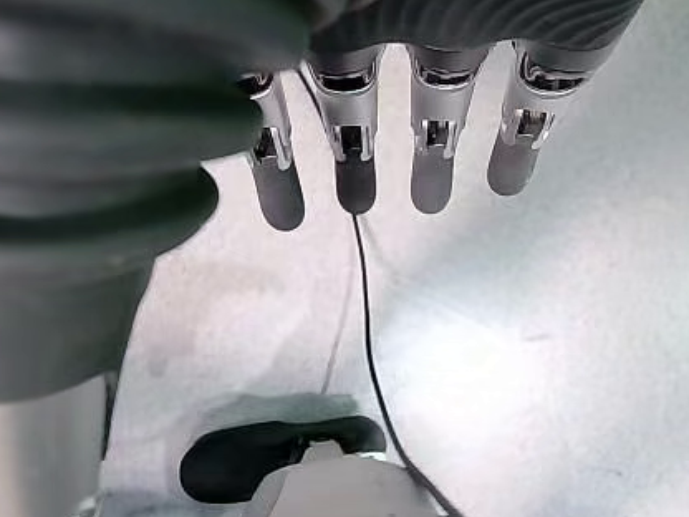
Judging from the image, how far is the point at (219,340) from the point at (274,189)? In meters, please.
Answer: 0.41 meters
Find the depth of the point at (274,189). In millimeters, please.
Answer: 177 millimeters
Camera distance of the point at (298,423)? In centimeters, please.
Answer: 54 centimeters
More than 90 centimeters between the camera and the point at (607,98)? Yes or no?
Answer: no
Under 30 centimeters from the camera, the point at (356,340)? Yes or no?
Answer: no
